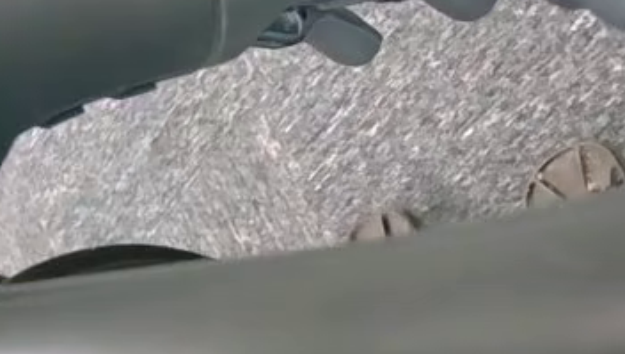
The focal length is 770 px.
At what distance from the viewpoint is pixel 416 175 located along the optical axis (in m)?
0.324

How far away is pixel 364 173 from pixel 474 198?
0.056 metres

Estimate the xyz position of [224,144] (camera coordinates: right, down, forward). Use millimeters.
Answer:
(-41, -16, 397)

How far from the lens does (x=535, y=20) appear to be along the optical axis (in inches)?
11.12

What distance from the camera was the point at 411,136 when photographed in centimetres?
32.4

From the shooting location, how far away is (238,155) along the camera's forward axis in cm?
39.1

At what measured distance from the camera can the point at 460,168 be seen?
30.9cm

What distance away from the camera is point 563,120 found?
27.8 centimetres

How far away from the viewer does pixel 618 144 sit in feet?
0.867

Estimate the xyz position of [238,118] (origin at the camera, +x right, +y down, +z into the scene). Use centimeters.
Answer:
(-3.3, -2.8, 38.9)

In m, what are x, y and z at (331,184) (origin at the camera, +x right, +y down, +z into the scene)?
(0.010, 0.003, 0.354)

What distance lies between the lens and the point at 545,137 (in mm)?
283

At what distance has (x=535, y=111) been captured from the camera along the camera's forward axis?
0.935ft
